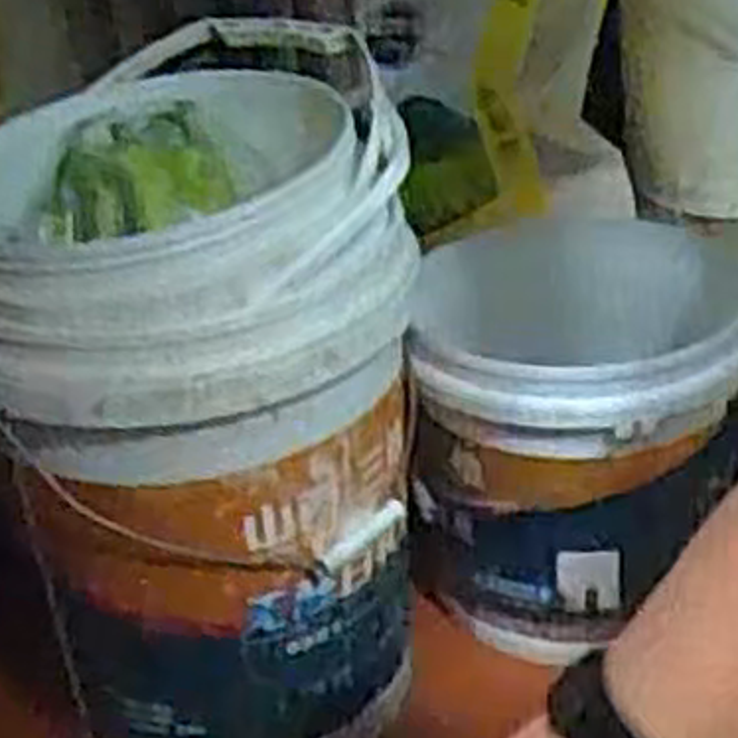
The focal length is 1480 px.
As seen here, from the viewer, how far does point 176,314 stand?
2.725 feet

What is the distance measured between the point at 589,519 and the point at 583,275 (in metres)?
0.22

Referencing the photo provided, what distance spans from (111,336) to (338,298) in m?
0.14

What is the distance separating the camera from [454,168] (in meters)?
1.22

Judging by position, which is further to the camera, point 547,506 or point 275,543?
point 547,506

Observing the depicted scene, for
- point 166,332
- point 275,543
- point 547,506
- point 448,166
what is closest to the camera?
point 166,332

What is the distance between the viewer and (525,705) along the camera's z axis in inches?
46.05

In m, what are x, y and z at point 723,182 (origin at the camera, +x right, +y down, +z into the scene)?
(0.340, -0.179, 1.427)

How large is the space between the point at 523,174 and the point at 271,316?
0.46 metres

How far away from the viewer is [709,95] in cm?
137.3

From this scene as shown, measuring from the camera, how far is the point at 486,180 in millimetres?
1228

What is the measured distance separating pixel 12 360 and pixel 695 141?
78.5cm

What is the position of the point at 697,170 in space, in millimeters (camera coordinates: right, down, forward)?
(313, -189, 1417)

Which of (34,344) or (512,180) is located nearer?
(34,344)

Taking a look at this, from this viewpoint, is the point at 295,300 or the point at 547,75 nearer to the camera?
the point at 295,300

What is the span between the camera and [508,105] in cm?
122.3

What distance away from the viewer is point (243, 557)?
92.2 centimetres

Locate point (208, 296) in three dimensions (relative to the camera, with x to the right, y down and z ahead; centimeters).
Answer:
(-9.0, -4.0, 82.8)

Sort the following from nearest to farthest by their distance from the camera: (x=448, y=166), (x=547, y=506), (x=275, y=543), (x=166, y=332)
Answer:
1. (x=166, y=332)
2. (x=275, y=543)
3. (x=547, y=506)
4. (x=448, y=166)

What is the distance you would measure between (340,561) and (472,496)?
157 mm

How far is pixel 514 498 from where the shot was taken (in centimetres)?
107.0

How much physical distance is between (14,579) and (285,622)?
0.26 meters

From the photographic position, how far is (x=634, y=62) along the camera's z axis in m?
1.36
